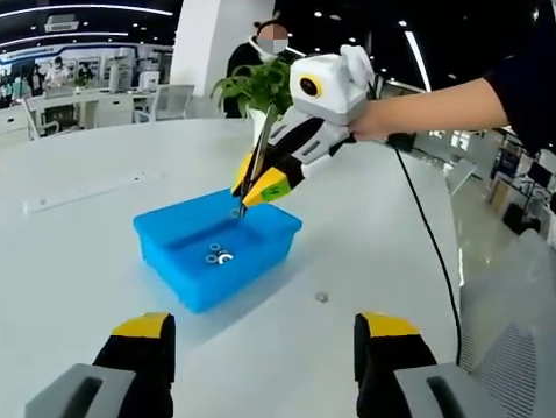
| additional distance the spot at <105, 25> beyond the spot at <348, 296> | 283.0 centimetres |
| the spot at <243, 154> distance from viewpoint | 70.4 centimetres |
| depth reading for the spot at <449, 98> | 23.2 centimetres |
| depth of the spot at <219, 253> | 29.1 centimetres |
| the spot at <435, 340> camera distance | 21.6 centimetres |
| estimated depth of the spot at <190, 36> | 269.3 centimetres |
